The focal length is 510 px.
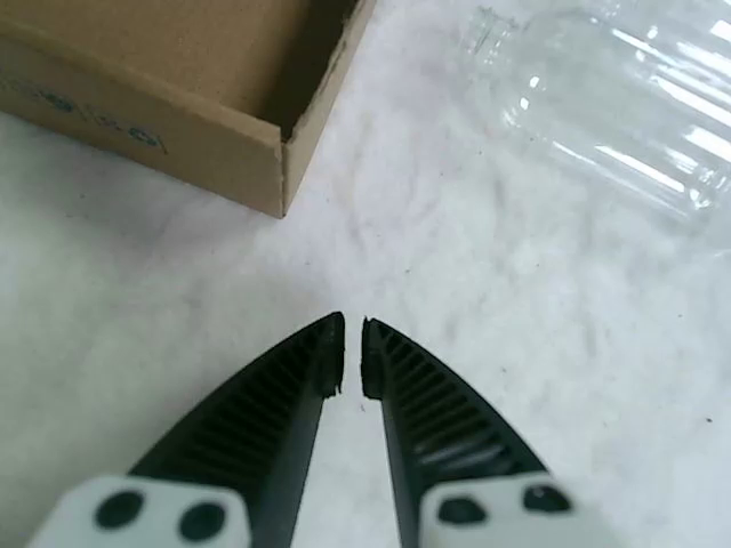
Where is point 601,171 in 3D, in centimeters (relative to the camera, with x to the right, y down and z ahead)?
(9.1, -4.2, 20.9)

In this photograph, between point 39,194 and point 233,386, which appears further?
point 39,194

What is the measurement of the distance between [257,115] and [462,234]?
8.9 cm

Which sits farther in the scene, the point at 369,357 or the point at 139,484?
the point at 369,357

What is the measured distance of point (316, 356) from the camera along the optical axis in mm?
119

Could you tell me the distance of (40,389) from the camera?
0.155 meters

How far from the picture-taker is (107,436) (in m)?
0.155

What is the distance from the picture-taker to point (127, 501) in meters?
0.074

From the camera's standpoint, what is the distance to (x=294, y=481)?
100 mm

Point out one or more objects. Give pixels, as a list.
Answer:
- clear bottle (623, 97)

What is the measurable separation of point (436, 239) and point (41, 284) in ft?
0.433

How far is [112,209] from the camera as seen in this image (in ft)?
0.571

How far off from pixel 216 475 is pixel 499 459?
48 millimetres

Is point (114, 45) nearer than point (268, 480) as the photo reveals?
No

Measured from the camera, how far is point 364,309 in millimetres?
178

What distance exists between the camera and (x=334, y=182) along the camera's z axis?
0.189 meters

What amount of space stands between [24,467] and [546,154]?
0.683 feet

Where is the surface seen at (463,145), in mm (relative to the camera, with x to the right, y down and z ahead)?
(34, -51, 203)
